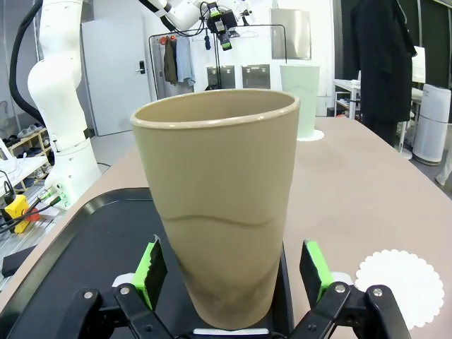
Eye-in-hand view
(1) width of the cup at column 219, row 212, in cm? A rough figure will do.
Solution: 7
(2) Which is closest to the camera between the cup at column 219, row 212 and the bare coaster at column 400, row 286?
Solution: cup
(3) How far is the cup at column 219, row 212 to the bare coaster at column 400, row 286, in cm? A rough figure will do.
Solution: 20
